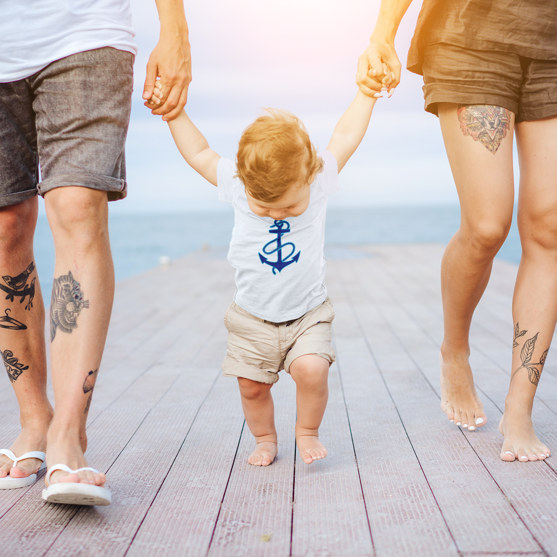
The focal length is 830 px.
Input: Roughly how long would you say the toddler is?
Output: Looks like 0.71 m.
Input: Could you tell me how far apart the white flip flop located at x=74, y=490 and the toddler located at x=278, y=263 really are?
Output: Somewhere around 0.58 m.
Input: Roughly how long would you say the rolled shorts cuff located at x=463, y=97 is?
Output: around 0.20 m
